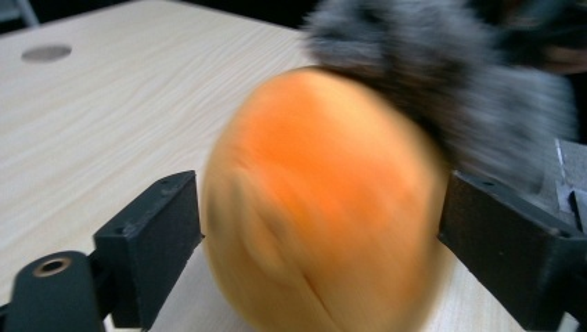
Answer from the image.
Question: What distance is the spot at x=494, y=204 from the camera at in inches? Leave out the unit.
Answer: 3.1

Question: Which lies at a shorter distance from the camera: the spot at x=147, y=115 or the blurred orange at x=326, y=201?
Answer: blurred orange at x=326, y=201

Question: Relative to the camera, is the spot at x=162, y=216 nearer than the spot at x=334, y=259? Write 1 for yes and 0 for no.
Answer: 1

Question: Tell me the distance from the viewpoint to the spot at x=13, y=101. I need it in inches. Leave out the unit.
Answer: 10.9

Question: How far off is the blurred orange at x=326, y=201 from the spot at x=439, y=206 in inches? Leave out the unit.
Answer: 1.5

Question: What's the range from the camera to the spot at x=439, y=206 in inches? Leave out the unit.
Answer: 3.9

Question: Can you tell how far the spot at x=406, y=94 is from the camera in inches? Leave out the unit.
Answer: 4.7

